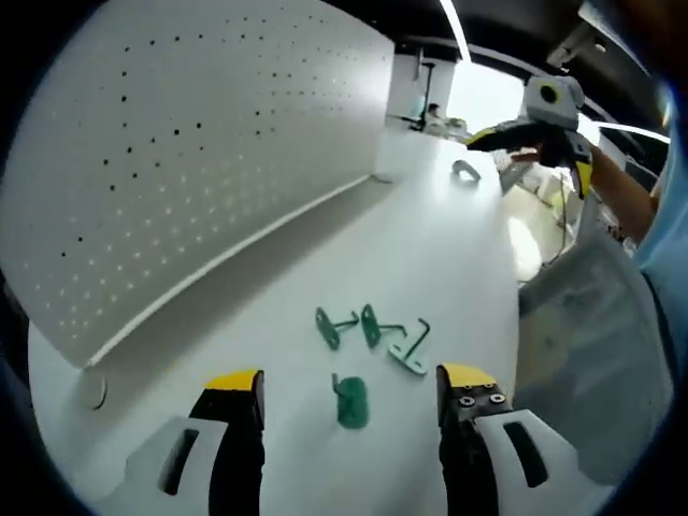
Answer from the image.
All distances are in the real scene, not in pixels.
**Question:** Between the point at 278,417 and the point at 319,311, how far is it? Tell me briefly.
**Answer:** They're about 105 mm apart.

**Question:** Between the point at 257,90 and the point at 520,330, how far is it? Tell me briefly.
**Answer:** They're about 468 mm apart.

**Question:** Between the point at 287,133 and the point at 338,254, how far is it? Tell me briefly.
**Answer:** They're about 184 mm apart.

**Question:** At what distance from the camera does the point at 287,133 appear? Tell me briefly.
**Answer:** About 272 mm from the camera.

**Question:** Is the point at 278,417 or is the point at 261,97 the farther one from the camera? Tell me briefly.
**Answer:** The more distant is the point at 261,97.

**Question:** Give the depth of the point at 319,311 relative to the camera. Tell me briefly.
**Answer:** 211 mm or so.

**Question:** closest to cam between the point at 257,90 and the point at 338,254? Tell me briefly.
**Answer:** Looks like the point at 257,90.

